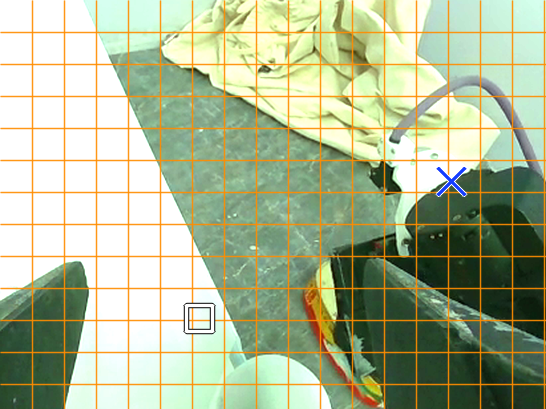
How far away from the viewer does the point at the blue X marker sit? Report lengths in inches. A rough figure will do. 12 inches
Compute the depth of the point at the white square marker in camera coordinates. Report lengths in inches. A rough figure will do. 7 inches
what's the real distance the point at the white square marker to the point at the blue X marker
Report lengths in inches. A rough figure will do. 7 inches
